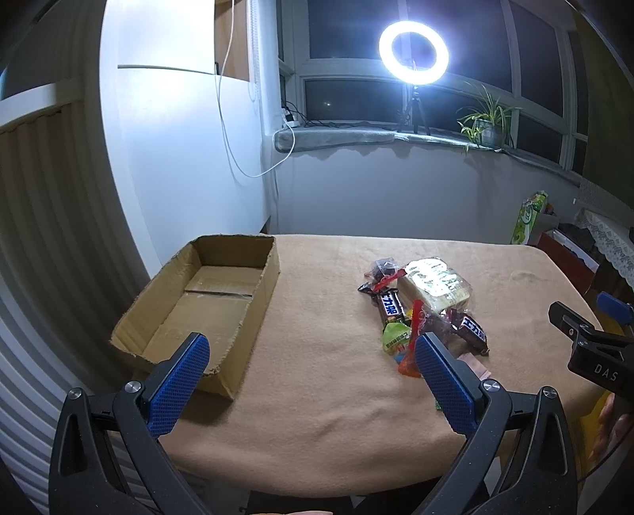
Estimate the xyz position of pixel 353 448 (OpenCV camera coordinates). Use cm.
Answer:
(3.8, 17.4, 17.9)

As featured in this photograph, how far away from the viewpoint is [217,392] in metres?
0.207

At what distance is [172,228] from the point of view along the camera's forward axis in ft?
1.213

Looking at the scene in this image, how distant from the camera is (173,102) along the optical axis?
304 millimetres

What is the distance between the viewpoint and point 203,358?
103 mm

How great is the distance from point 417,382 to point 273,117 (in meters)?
0.995

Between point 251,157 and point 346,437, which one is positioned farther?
point 251,157

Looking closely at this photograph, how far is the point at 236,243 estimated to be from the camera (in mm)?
406

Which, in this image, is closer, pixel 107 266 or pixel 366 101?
pixel 107 266

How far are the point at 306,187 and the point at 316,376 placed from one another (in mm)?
743

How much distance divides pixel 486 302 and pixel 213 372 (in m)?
0.396

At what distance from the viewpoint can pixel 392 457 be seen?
16.6 centimetres

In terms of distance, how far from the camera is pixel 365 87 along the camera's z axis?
48.13 inches

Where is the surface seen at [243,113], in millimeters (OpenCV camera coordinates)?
(-205, -445, 599)

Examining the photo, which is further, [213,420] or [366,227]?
[366,227]

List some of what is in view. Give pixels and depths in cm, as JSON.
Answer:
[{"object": "cardboard box", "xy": [222, 293], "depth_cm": 36.9}]

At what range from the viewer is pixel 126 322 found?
246mm

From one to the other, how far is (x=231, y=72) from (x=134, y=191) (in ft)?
2.197
